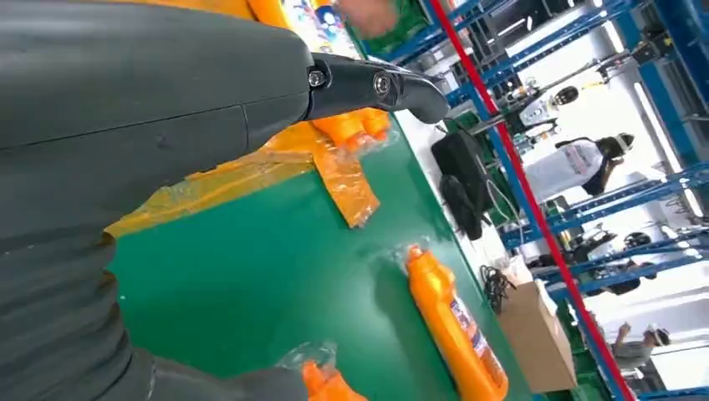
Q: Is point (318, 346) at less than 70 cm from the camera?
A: Yes.
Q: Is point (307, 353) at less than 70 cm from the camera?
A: Yes.
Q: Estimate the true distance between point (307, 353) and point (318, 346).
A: 2.2 cm.
